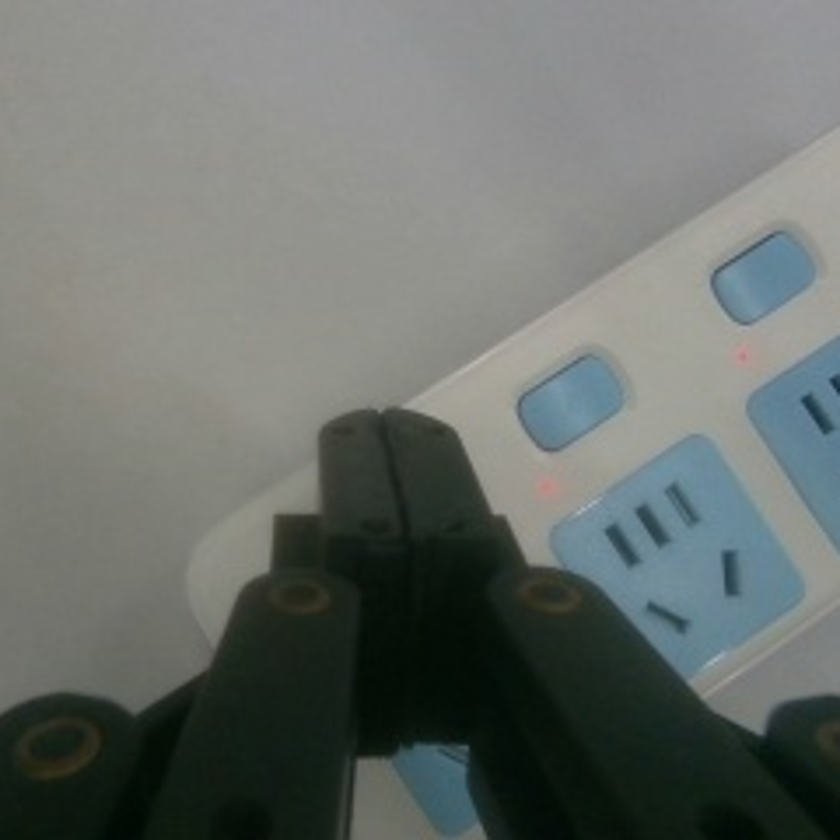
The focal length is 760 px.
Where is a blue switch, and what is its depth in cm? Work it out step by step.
Pixel: (764, 274)
Endpoints: (722, 305), (804, 251)
Size in pixels = sqrt((804 - 722)^2 + (305 - 251)^2) = 98 px
True size: about 1.8 cm
Distance = focal length * true size / size in pixels = 760 * 1.8 / 98 = 14.0 cm
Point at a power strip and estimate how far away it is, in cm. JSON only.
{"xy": [764, 411], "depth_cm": 13.2}
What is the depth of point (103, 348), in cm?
16.1
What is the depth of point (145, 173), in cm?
16.4
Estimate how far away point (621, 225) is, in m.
0.17
